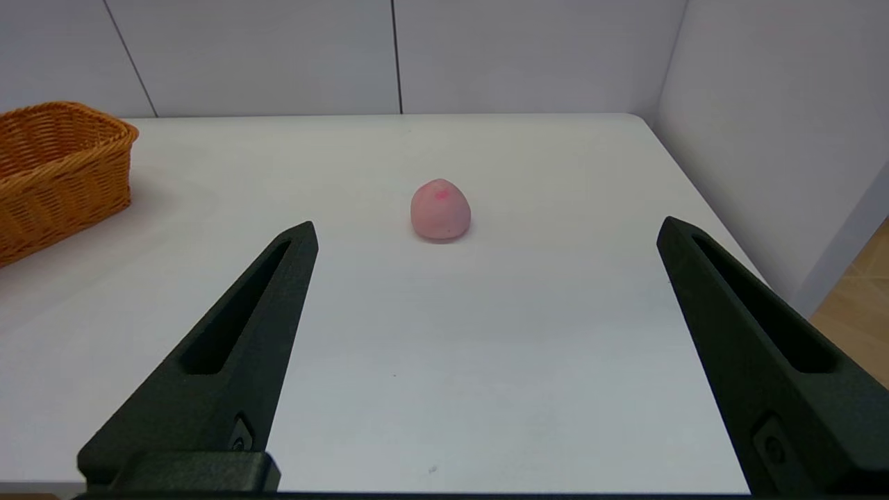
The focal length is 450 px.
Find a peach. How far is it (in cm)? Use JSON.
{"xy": [440, 210], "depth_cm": 40.4}
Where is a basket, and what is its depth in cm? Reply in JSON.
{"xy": [55, 166], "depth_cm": 41.1}
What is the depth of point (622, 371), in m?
0.314
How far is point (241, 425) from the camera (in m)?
0.077
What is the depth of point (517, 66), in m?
0.639
